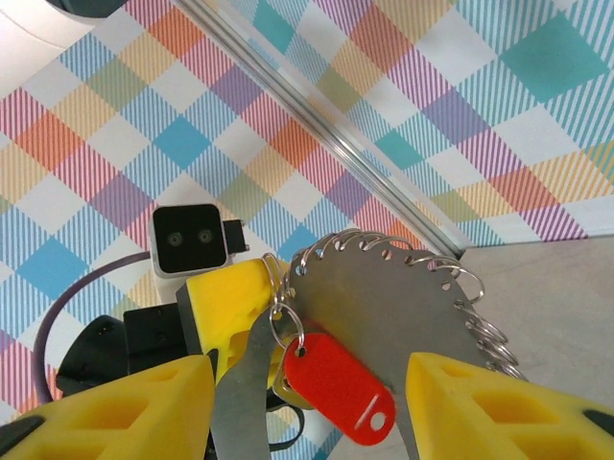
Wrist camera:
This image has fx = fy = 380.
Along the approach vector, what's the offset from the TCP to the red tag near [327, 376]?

1.5 inches or so.

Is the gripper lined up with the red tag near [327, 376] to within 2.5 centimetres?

no

